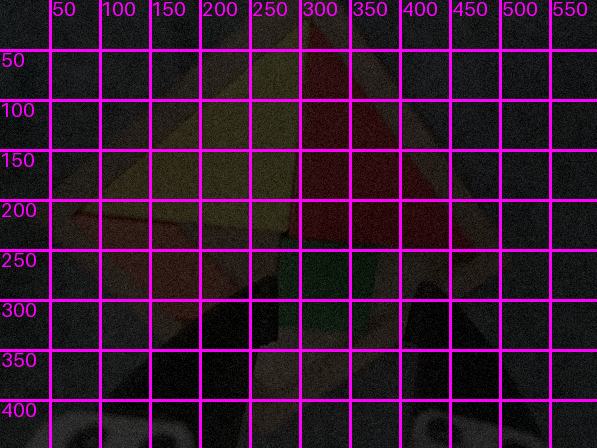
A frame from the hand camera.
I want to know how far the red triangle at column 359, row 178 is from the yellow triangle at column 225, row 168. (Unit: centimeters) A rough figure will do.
5
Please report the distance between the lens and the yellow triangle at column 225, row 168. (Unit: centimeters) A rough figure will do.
14
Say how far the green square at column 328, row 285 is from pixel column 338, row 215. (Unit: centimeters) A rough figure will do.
3
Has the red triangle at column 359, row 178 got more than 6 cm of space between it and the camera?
Yes.
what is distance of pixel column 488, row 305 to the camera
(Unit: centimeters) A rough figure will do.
17
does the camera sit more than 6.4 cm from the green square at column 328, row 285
Yes.
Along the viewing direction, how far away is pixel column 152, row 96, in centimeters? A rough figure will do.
15
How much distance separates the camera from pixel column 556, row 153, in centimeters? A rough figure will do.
16
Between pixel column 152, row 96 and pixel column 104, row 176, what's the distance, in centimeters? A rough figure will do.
3
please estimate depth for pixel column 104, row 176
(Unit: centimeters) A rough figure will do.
14
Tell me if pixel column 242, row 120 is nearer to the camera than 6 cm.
No.
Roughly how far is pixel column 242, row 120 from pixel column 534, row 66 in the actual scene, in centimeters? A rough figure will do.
10
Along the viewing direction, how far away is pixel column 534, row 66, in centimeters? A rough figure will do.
15
